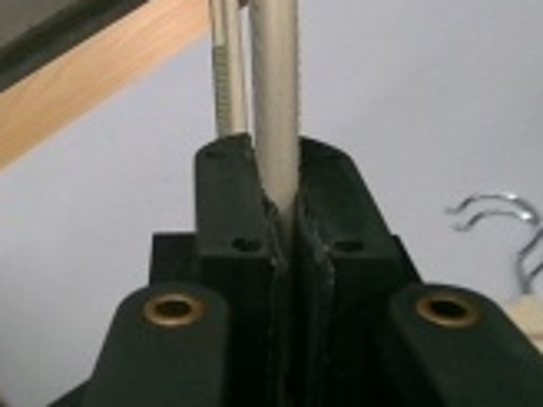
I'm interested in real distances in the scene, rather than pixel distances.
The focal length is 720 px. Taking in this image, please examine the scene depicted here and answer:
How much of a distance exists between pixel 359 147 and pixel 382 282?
0.411 meters

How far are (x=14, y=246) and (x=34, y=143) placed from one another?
0.112 metres

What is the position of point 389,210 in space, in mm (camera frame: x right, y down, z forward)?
(70, 3, 452)

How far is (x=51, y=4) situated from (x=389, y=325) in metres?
1.744

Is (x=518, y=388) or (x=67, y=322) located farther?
(x=67, y=322)

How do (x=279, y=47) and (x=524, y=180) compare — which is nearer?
(x=279, y=47)

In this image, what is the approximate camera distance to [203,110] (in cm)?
51.5

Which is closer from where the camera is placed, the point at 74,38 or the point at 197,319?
the point at 197,319

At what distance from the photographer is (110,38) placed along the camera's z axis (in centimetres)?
60.6

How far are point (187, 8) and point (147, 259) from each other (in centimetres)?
28.3

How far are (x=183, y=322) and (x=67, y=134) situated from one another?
1.515 feet

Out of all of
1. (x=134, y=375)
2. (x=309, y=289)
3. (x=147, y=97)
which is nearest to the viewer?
(x=134, y=375)

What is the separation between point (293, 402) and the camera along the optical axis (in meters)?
0.092

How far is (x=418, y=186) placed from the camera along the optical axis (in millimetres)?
463

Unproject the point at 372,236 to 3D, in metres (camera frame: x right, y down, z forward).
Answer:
(0.011, 0.004, 0.084)

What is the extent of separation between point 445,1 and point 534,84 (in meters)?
0.111

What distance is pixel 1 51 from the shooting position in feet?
5.117

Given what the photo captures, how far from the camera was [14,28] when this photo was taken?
1.609m

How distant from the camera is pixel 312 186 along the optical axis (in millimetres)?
95

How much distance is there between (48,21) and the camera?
5.322ft

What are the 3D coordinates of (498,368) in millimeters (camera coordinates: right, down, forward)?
(20, 15, 67)

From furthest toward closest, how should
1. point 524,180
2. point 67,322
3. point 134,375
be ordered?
point 524,180 → point 67,322 → point 134,375

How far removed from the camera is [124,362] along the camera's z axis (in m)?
0.065
